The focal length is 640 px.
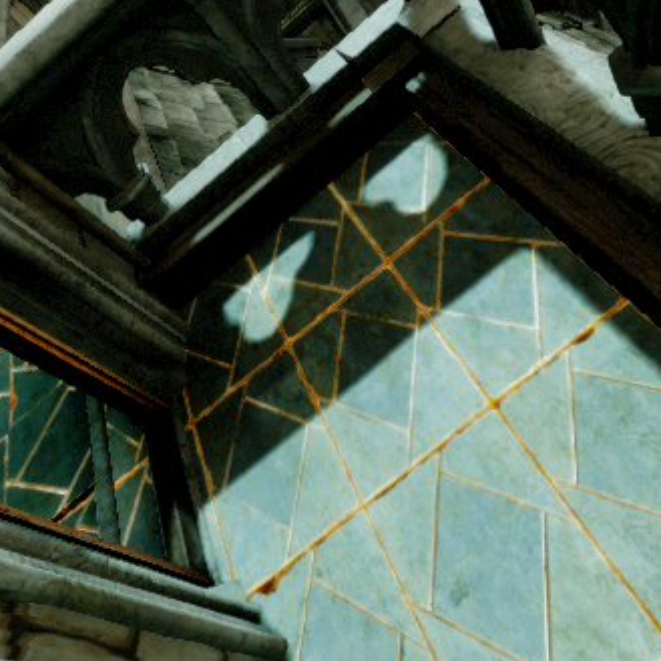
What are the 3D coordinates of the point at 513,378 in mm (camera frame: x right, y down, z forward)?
(662, 175, 2226)

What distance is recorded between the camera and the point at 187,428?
320 centimetres

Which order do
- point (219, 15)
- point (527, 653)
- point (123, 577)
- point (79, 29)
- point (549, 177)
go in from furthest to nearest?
1. point (219, 15)
2. point (79, 29)
3. point (549, 177)
4. point (123, 577)
5. point (527, 653)

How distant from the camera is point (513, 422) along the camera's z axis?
2.12 metres

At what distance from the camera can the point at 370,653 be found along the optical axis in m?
1.97

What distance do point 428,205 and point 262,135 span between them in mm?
1092

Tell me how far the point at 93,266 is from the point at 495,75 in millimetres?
2025

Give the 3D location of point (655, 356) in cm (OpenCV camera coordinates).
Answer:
(105, 8, 194)

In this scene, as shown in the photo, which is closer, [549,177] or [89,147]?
[549,177]

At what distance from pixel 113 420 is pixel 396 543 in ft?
6.60

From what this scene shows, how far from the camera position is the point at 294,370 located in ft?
9.75

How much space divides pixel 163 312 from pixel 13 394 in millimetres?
1923

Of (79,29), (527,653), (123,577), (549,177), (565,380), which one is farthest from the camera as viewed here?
(79,29)

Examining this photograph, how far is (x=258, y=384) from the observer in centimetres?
307

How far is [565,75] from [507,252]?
700mm

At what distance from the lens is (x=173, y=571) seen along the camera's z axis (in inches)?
95.7

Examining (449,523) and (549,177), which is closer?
(449,523)

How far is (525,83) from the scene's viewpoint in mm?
2592

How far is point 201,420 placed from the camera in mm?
3170

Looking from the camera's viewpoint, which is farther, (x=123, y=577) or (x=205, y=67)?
(x=205, y=67)

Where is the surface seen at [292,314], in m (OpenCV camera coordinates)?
(-0.16, -0.06, 3.21)

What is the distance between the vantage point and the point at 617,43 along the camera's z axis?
15.5 ft

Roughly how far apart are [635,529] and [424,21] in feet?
8.77
